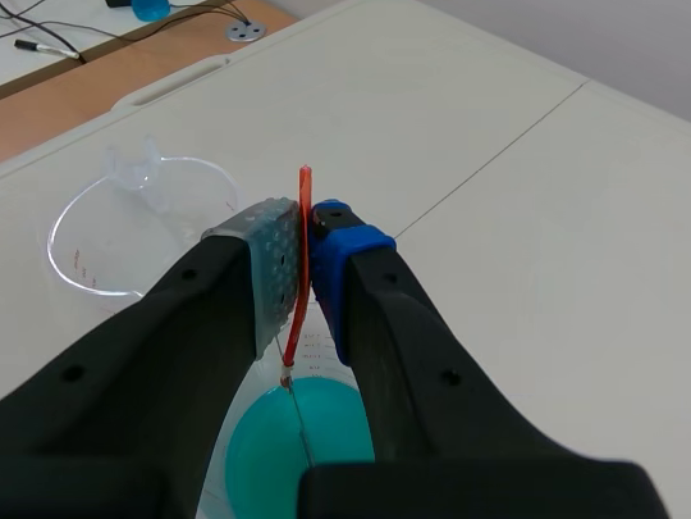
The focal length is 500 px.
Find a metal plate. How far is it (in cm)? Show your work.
Position in the image: (238, 32)
Edges: (225, 31), (265, 31)
Apparent size = 265 - 225 = 40 px
Actual size ~ 7.5 cm
Depth = focal length * actual size / apparent size = 500 * 7.5 / 40 = 93.8 cm
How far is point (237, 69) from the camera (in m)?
0.479
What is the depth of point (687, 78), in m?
0.537
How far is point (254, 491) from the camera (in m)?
0.222
